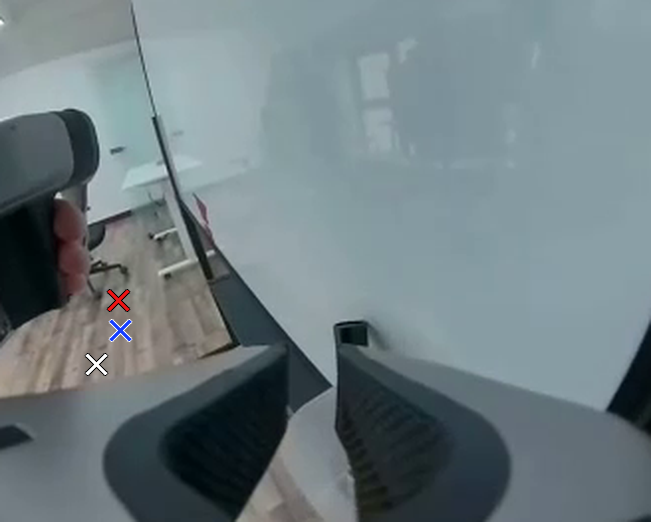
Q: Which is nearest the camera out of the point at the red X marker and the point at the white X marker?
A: The point at the white X marker.
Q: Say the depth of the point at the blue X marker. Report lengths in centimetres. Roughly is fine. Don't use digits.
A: One hundred ninety-nine centimetres.
